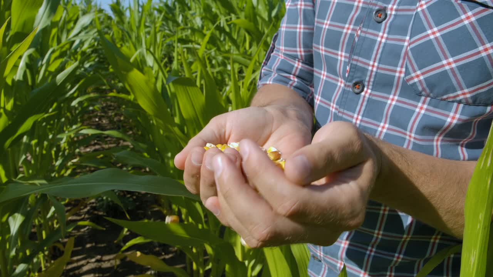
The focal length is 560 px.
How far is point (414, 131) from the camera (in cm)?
42.3
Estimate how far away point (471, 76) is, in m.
0.401
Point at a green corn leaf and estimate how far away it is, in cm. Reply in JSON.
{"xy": [185, 238], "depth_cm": 49.3}
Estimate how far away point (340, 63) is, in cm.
46.7
